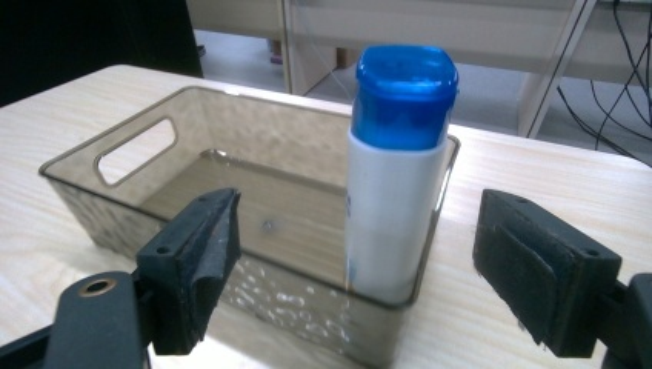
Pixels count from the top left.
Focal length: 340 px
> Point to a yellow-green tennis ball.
Not in this picture.
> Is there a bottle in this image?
Yes.
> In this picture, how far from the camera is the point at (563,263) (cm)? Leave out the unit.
6.8
